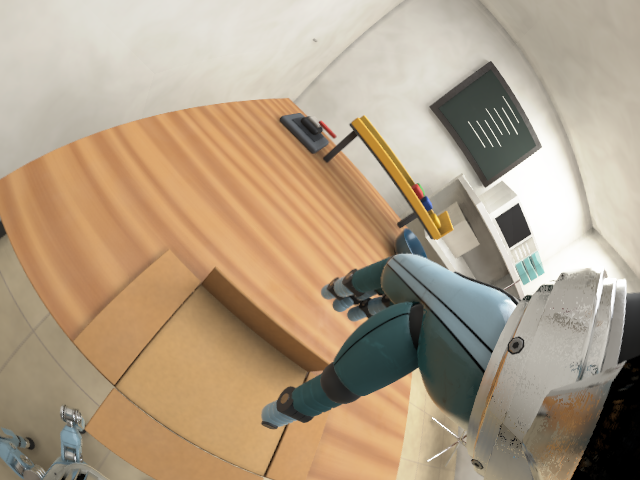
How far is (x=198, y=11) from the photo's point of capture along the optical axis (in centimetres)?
58.9

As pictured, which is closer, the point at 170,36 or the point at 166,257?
the point at 166,257

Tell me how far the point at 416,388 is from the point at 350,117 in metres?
2.896

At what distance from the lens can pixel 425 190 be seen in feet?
9.032

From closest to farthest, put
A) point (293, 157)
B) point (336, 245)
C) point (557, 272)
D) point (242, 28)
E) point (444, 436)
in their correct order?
1. point (336, 245)
2. point (293, 157)
3. point (242, 28)
4. point (444, 436)
5. point (557, 272)

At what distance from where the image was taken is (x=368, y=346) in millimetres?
75

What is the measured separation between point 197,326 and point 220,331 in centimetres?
2.5

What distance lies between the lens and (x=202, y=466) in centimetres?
12.7

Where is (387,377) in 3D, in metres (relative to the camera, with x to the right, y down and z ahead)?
(0.023, 0.046, 0.072)

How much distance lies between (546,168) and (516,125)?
75.0 cm

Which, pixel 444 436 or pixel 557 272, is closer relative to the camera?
pixel 444 436

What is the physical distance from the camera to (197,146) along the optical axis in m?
0.327

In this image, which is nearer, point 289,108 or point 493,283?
point 289,108

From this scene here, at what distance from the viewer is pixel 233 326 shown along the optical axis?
233 mm

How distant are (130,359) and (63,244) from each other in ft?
0.410

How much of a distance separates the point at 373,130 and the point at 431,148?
231.8 centimetres

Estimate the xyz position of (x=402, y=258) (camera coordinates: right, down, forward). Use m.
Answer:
(0.038, 0.008, 0.108)

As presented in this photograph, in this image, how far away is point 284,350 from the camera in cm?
24.6

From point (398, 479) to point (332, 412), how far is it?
71.89 inches

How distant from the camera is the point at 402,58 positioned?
2.027 m

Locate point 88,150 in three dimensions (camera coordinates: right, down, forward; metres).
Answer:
(-0.279, -0.108, 0.187)

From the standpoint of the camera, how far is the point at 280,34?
1168 mm

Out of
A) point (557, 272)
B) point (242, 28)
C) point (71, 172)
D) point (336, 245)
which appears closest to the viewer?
point (71, 172)
